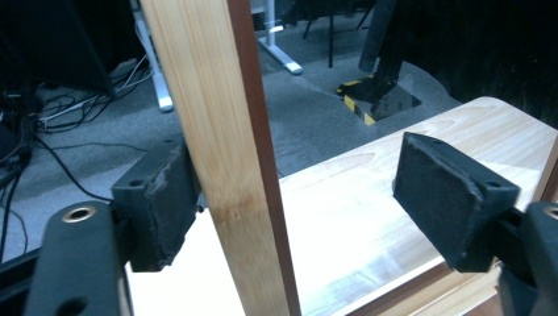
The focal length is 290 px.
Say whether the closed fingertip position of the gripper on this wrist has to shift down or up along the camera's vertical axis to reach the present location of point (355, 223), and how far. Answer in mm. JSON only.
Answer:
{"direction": "down", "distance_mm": 65}

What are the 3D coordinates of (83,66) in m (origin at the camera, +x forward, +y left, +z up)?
(1.286, 0.887, 0.417)

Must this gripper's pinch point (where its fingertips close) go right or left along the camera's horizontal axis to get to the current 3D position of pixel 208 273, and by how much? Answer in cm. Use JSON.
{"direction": "left", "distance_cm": 7.4}

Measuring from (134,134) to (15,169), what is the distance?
47.2 cm

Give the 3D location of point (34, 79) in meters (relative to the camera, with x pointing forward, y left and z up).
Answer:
(1.492, 1.285, 0.414)

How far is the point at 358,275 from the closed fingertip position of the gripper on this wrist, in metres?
0.190

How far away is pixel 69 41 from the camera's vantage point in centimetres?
120.5

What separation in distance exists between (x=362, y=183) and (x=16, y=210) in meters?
1.324

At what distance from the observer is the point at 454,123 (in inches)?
15.94

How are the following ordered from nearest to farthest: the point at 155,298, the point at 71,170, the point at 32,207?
the point at 155,298, the point at 32,207, the point at 71,170

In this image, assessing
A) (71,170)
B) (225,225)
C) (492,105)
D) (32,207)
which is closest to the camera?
(225,225)

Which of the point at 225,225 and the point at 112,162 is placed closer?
the point at 225,225

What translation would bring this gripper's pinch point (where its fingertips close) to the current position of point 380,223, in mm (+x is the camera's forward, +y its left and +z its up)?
(183, -96, -65)

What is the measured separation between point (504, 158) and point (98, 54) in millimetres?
1455

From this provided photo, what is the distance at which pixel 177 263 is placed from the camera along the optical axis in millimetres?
265

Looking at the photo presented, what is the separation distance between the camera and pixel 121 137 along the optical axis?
135.0 centimetres

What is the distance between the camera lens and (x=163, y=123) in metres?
1.427

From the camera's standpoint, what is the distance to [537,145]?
372 mm

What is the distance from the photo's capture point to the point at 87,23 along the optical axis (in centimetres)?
147.9

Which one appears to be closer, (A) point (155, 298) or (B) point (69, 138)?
(A) point (155, 298)

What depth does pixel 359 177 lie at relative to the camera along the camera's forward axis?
1.108ft

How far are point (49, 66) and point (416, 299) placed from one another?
5.827 ft

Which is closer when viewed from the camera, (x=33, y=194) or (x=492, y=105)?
(x=492, y=105)

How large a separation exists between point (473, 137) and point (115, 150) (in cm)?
135.6

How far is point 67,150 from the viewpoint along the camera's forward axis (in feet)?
4.235

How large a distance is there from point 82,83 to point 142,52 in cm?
46.2

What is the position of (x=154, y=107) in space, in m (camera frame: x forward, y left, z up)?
(1.515, 0.661, 0.271)
